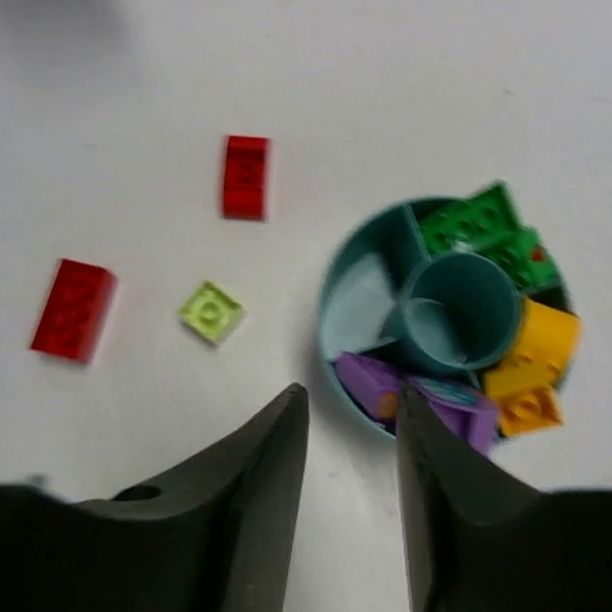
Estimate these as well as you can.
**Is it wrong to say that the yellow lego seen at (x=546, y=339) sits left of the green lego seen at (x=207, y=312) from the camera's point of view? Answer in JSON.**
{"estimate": "yes"}

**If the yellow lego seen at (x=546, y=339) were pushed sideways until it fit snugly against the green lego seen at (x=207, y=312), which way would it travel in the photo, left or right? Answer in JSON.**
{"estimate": "left"}

